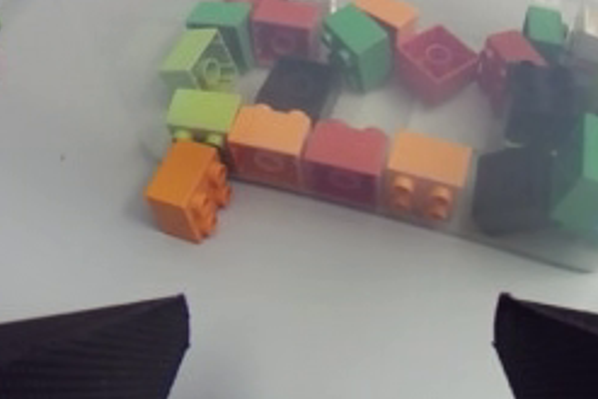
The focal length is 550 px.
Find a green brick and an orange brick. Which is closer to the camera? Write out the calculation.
Green brick: pixel (357, 39), depth ≈ 15.3 cm
Orange brick: pixel (427, 160), depth ≈ 19.3 cm
Depths: 15.3 < 19.3
Closer: green brick
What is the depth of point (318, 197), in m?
0.24
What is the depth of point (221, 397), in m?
0.20
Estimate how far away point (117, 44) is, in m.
0.19
